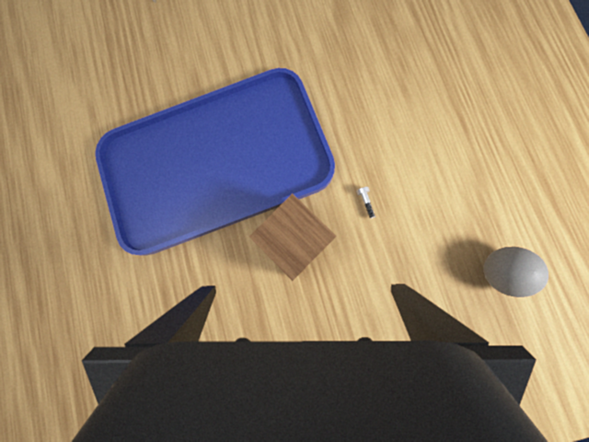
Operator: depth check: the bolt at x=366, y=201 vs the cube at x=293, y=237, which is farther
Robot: The bolt is the more distant one.
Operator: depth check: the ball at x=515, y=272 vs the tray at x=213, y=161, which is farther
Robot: The tray is the more distant one.
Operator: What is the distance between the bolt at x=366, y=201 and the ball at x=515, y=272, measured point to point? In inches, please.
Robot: My estimate is 5 inches.
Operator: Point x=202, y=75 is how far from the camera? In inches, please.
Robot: That's 11 inches.
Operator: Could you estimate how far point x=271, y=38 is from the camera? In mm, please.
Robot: 276 millimetres, roughly.
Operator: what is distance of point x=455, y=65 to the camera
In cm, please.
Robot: About 26 centimetres from the camera.
